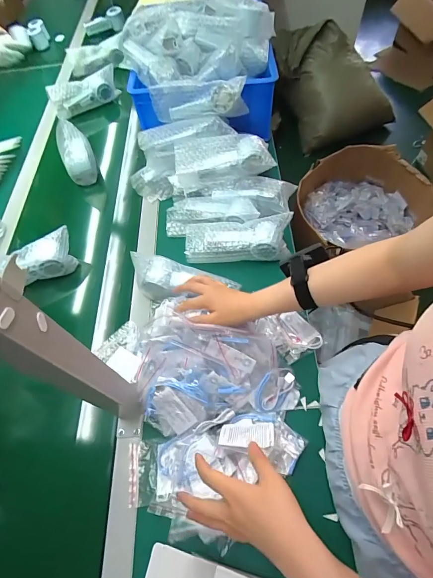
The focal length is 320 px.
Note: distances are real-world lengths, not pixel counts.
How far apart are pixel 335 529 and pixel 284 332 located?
11.26 inches

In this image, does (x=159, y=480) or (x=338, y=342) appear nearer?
(x=159, y=480)

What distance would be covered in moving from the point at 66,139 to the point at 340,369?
2.714 feet

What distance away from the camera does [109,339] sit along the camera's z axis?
605 mm

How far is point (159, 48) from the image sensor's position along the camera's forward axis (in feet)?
2.331

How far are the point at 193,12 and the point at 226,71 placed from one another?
156 millimetres

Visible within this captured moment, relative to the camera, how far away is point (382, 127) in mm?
1904

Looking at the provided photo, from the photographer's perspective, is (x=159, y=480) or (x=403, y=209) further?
(x=403, y=209)

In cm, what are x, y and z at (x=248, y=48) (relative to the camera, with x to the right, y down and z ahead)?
(7.3, -55.4, 74.9)

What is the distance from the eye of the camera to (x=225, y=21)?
69.9 cm

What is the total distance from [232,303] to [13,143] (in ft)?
2.695

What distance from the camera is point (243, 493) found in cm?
32.4

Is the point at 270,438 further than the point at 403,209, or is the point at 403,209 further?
the point at 403,209

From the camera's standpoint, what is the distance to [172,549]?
437mm

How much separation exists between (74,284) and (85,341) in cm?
44.3

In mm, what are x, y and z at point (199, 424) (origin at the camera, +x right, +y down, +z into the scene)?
(-25, 205, 494)

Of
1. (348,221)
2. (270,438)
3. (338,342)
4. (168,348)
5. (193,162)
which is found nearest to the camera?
(270,438)

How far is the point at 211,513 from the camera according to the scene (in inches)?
13.20

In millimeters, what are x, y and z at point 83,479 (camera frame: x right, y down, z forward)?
(-354, 504, 863)

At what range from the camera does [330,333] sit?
45.54 inches

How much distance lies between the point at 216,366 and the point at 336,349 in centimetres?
79.6

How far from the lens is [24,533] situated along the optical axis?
27.91 inches

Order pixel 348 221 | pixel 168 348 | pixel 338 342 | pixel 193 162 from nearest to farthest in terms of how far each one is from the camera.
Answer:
pixel 168 348
pixel 193 162
pixel 338 342
pixel 348 221
